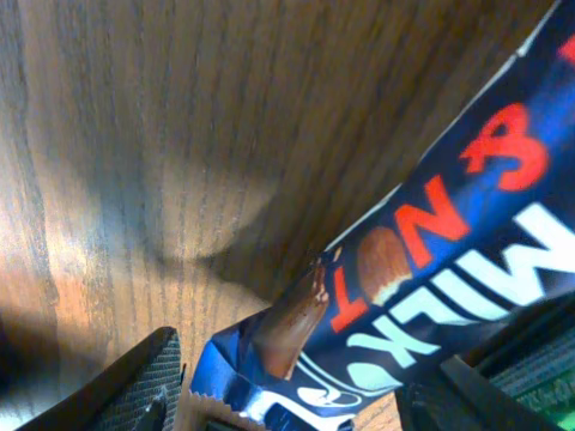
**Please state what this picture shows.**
The picture shows a shiny dark blue wrapper with red and white lettering near two dark gripper fingers, above a brown wood-grain surface.

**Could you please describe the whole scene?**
A glossy dark blue package with red and white lettering and pictures of brown pieces lies diagonally across the right side of a brown wood-grain surface. Two dark, ridged gripper fingers are visible along the lower edge. Part of a green item is visible at the lower right, and soft shadows fall across the surface.

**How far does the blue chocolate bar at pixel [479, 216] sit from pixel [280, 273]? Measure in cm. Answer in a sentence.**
The segment joining pixel [280, 273] and the blue chocolate bar at pixel [479, 216] has a length of 5.7cm.

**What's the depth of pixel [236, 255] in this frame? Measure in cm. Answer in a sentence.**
The estimated depth of pixel [236, 255] from the camera is 9.4cm.

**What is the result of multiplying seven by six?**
Forty-two

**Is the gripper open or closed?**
The gripper appears to be open, with its two dark fingers apart.

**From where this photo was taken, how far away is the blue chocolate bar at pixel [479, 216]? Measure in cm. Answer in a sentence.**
Relative to the camera, the blue chocolate bar at pixel [479, 216] sits at a depth of 4.4cm.

